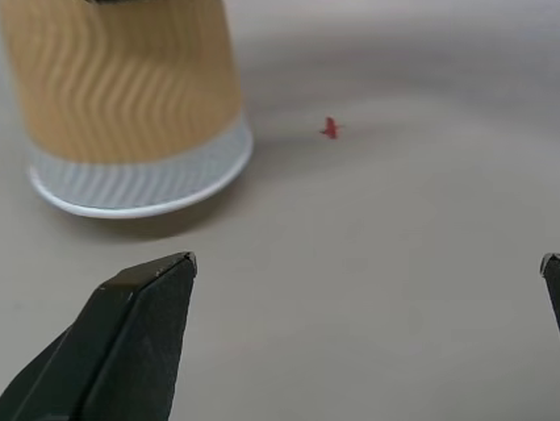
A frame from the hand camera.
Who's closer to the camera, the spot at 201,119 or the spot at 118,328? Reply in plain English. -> Of the spot at 201,119 and the spot at 118,328, the lower depth value goes to the spot at 118,328.
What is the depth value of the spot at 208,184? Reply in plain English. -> The image puts the spot at 208,184 at a depth of 0.183 m.
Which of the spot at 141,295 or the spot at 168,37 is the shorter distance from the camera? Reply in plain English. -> Comparing how far the spot at 141,295 and the spot at 168,37 are from the camera, the nearer is the spot at 141,295.
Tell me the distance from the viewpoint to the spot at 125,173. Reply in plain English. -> The spot at 125,173 lies at roughly 0.171 m from the camera.
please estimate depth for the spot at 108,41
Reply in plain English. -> Seen from the camera, the spot at 108,41 lies at a depth of 0.148 m.
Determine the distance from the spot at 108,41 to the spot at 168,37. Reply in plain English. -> A string stretched from the spot at 108,41 to the spot at 168,37 would measure 0.016 m.
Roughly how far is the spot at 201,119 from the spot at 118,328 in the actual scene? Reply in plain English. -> The segment joining the spot at 201,119 and the spot at 118,328 has a length of 0.111 m.
